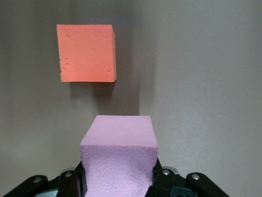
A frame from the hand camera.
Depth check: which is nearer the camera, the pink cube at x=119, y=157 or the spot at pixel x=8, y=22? The pink cube at x=119, y=157.
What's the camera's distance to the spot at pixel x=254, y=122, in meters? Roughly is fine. ~0.23m.
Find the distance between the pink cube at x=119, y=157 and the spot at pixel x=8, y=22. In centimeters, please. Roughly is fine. ~27cm.
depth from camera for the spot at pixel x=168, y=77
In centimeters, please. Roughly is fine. ~23cm.
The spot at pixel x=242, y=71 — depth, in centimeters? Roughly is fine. ~22cm.
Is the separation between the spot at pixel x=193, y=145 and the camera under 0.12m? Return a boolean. False
